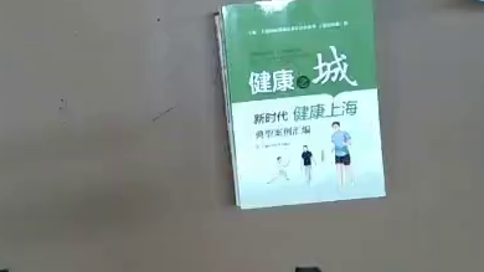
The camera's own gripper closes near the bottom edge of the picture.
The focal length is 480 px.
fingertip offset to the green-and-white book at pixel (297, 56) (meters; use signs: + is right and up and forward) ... [+0.14, +0.06, +0.41]
